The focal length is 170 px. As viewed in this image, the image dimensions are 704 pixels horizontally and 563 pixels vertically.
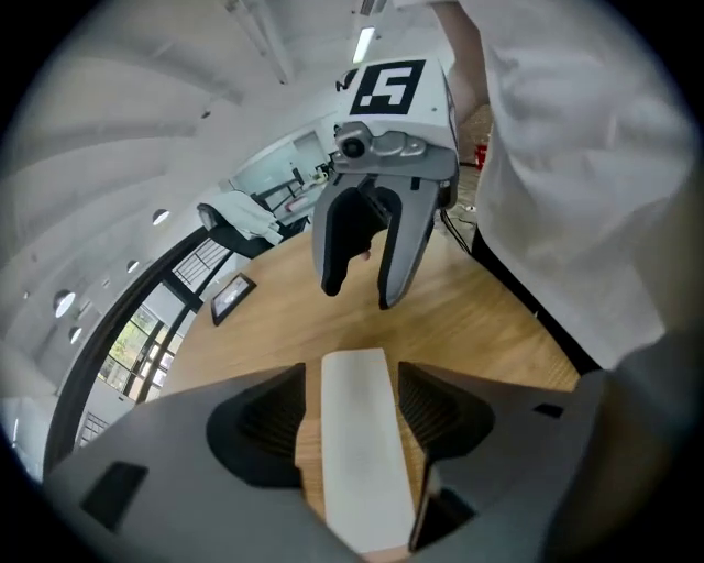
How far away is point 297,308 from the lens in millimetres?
280

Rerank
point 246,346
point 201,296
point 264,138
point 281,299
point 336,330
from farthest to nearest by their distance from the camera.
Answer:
point 264,138
point 201,296
point 281,299
point 246,346
point 336,330

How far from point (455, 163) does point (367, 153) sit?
0.068 meters

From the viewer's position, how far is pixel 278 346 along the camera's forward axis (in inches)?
9.19

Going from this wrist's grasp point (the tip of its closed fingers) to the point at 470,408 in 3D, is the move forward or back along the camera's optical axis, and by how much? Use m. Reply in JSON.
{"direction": "back", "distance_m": 0.070}

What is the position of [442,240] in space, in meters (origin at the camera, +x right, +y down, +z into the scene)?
(0.154, -0.071, 0.256)

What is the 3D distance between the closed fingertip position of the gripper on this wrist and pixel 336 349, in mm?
96

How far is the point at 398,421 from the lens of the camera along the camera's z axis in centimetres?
11.5

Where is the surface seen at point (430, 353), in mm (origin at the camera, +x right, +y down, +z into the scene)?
(78, 71, 148)

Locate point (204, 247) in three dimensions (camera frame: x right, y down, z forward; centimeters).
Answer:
(-430.1, -99.0, 380.1)

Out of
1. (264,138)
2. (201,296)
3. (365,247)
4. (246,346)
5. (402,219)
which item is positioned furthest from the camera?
(264,138)

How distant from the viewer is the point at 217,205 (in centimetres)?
61.8

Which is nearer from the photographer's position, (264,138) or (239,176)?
(264,138)

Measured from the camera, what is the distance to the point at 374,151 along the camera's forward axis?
0.108 m

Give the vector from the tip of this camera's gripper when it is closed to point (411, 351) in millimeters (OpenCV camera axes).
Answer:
(53, 18, 47)

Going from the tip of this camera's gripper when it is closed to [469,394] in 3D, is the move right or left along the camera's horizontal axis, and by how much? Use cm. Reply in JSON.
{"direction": "right", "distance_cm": 3.3}

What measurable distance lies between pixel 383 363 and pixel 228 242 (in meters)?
0.786

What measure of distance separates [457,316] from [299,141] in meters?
5.590

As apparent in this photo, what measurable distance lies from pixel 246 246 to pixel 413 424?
85.3 cm

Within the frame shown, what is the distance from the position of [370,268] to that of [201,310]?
0.647m

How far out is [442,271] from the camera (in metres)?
0.212

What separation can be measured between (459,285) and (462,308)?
3.5 cm

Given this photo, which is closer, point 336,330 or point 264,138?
point 336,330

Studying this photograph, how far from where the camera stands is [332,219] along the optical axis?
0.453ft

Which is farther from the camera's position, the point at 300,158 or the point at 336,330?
the point at 300,158

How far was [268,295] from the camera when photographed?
35.2 centimetres

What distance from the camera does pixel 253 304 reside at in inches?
13.96
